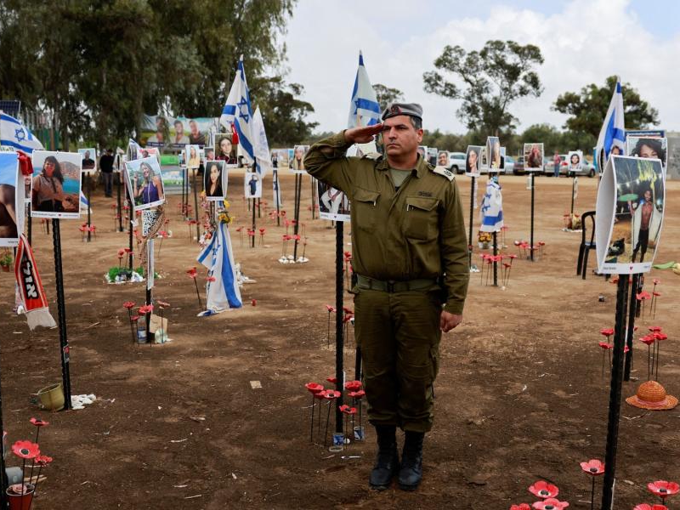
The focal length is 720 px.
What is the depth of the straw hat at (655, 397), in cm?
546.1
